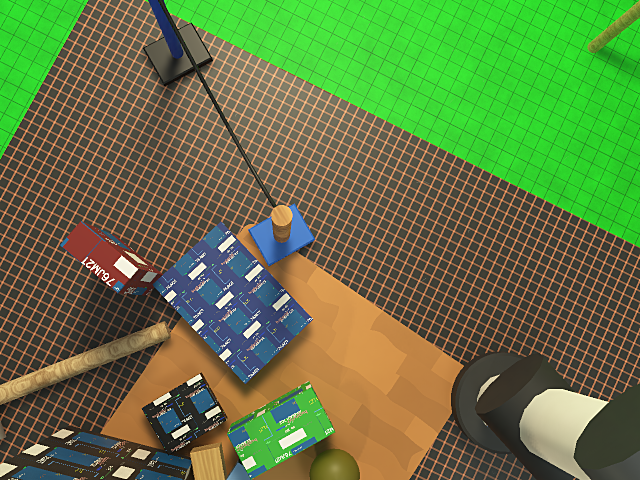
How much is the width of the box at column 184, row 413, in inches? Number only. 3.5
How much is the width of the book at column 232, row 302, in inches? Number only. 4.8
Could you tell me how long the book at column 232, row 302 is in the real world, in inches? Number only. 7.2
